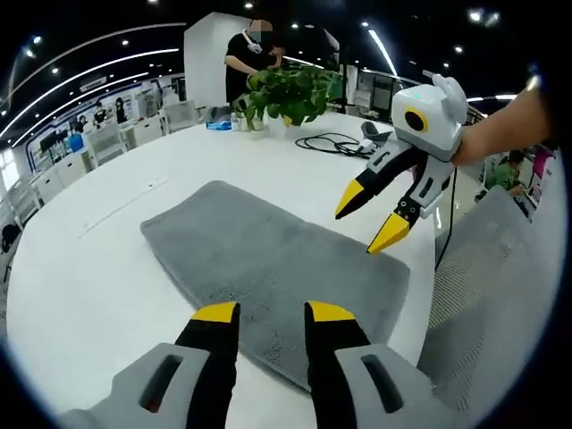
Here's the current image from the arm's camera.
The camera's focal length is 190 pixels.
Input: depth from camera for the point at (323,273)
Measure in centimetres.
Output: 21.9
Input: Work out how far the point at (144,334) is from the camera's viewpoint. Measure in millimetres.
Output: 138
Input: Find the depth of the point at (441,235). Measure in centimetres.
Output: 27.1
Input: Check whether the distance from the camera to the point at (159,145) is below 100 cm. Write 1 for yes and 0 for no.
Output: 1
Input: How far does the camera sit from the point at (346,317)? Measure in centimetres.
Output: 8.5
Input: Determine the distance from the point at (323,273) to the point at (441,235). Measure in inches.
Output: 10.6
